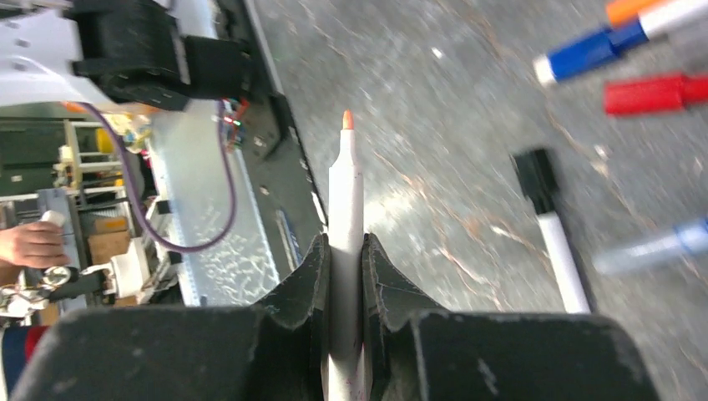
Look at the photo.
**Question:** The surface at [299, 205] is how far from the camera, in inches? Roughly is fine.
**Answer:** I'd say 14 inches.

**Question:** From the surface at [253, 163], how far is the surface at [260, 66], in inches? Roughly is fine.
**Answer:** Around 4 inches, point to point.

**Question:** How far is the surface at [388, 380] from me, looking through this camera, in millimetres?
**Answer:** 60 millimetres.

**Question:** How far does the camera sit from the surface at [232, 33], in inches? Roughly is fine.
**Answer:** 16 inches or so.

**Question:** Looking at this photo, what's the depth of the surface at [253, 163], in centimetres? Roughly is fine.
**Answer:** Close to 41 centimetres.

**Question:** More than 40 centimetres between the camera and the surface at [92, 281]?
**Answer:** Yes

